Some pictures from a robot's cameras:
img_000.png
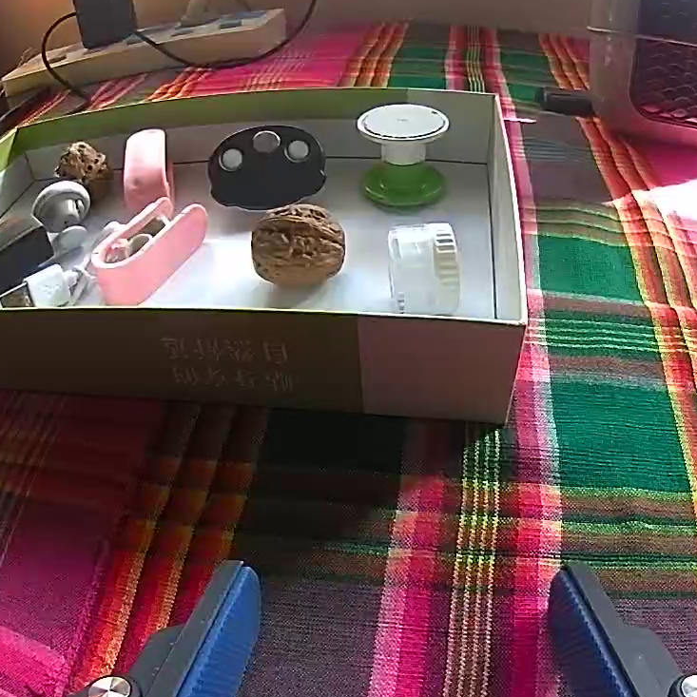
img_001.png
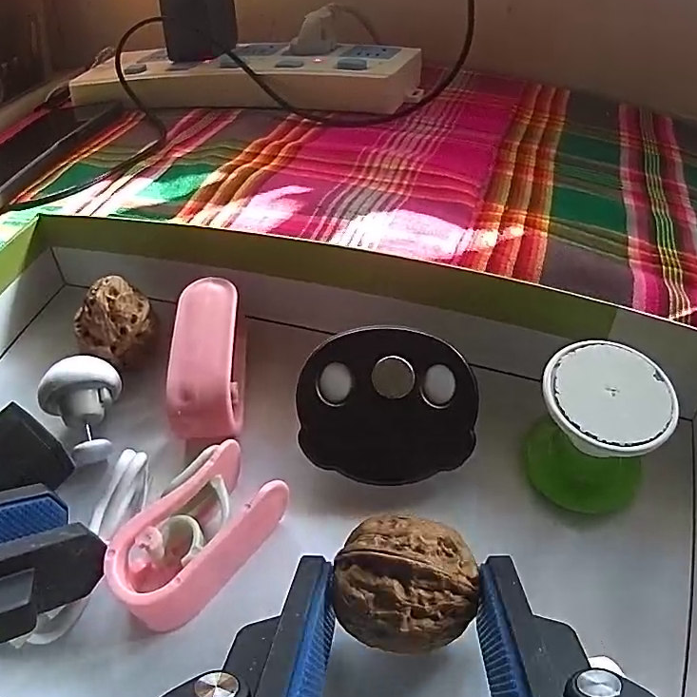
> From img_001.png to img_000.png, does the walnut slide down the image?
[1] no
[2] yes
1
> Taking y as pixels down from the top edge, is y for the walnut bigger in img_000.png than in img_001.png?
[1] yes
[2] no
2
